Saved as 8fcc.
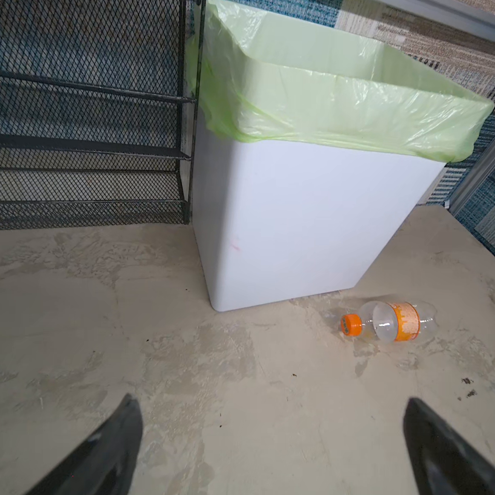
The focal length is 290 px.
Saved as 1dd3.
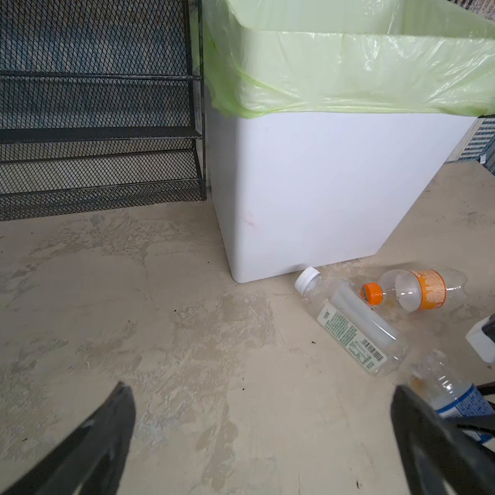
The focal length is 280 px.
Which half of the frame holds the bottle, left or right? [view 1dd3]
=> right
